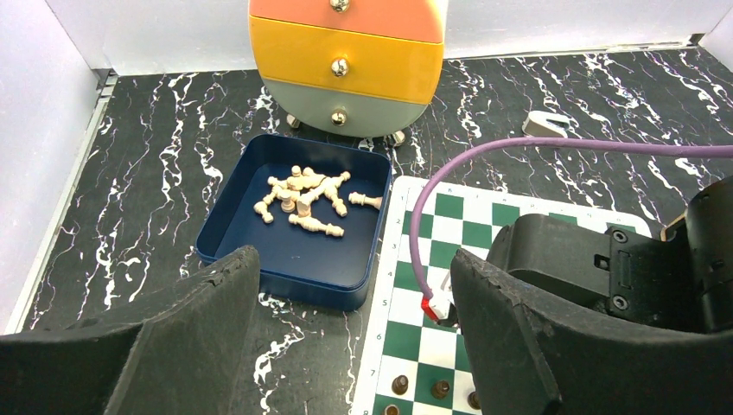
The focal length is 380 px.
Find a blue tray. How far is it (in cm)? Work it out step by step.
Position in the image: (316, 265)
Edge pixels: (217, 199), (378, 236)
Apparent span = sqrt((378 - 217)**2 + (236 - 199)**2) = 165 px
Real span ~ 19.2 cm
Distance from the camera = focal length * real span / apparent span = 380 * 19.2 / 165 = 44.2 cm
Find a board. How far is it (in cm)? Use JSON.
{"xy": [416, 349], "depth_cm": 38.2}
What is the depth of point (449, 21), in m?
0.649
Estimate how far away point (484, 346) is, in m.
0.110
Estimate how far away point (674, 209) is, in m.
0.498
